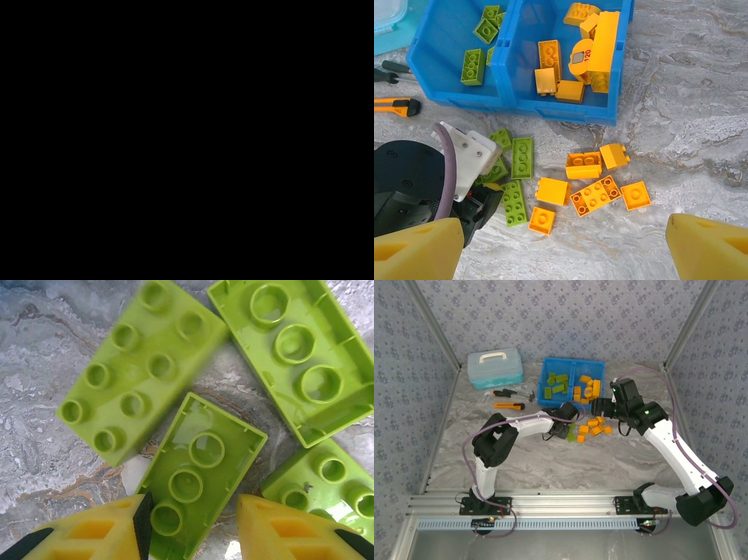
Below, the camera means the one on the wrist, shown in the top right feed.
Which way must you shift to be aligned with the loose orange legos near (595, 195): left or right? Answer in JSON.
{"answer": "right"}
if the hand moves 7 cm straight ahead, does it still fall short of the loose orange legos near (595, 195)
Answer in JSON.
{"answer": true}
